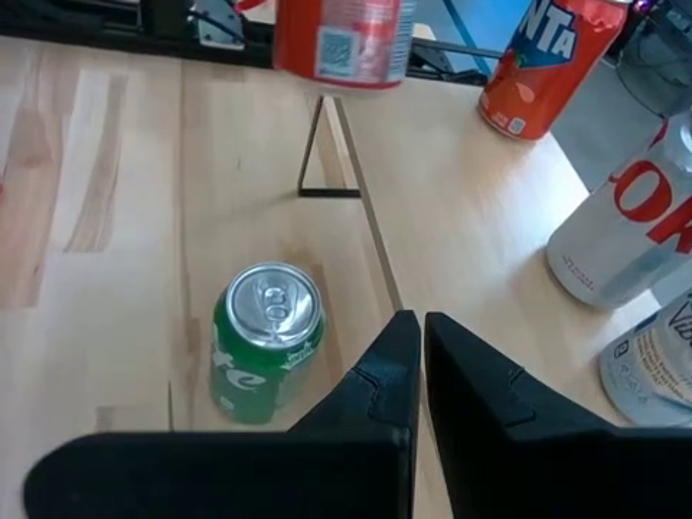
Pixel column 150, row 372 or pixel column 689, row 277: which one is farther away from the camera? pixel column 689, row 277
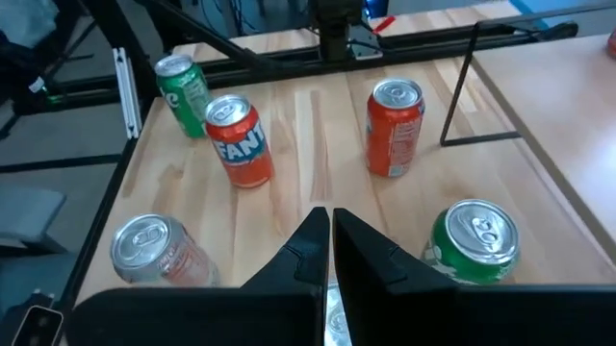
Pixel column 459, row 113 or pixel column 38, row 200: which one is farther away from the camera? pixel column 38, row 200
